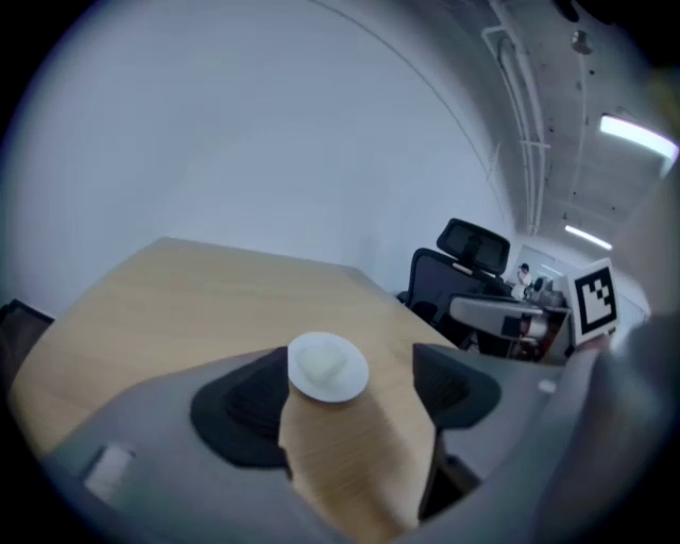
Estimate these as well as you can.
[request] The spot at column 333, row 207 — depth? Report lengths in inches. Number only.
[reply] 28.1
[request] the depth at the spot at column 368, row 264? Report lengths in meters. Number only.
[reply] 0.911
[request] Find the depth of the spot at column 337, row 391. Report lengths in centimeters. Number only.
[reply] 22.2
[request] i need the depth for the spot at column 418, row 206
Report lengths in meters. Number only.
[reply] 0.946
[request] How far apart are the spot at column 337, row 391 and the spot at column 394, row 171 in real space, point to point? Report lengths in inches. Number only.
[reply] 38.6
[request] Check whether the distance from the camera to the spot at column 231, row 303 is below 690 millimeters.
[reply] Yes.
